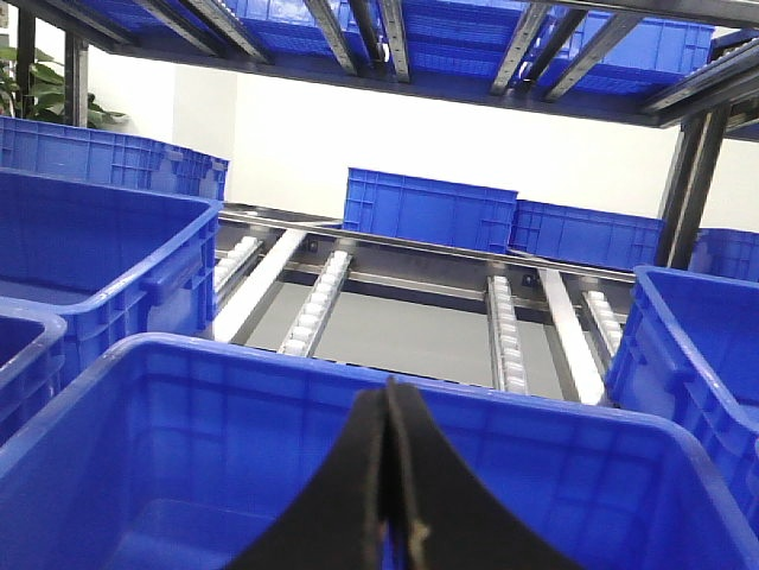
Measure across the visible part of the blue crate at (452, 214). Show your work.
True size ≈ 42.4 cm
Edges: (346, 198), (510, 222)
Apparent size = √((510 - 346)² + (222 - 198)²) = 166 px
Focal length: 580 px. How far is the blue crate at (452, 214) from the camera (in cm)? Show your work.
Depth = focal length · true size / apparent size = 580 · 42.4 / 166 = 148.1 cm
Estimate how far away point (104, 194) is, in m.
0.773
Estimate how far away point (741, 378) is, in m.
0.768
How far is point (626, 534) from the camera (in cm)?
46.6
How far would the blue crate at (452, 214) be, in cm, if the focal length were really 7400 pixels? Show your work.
Depth = focal length · true size / apparent size = 7400 · 42.4 / 166 = 1890.1 cm
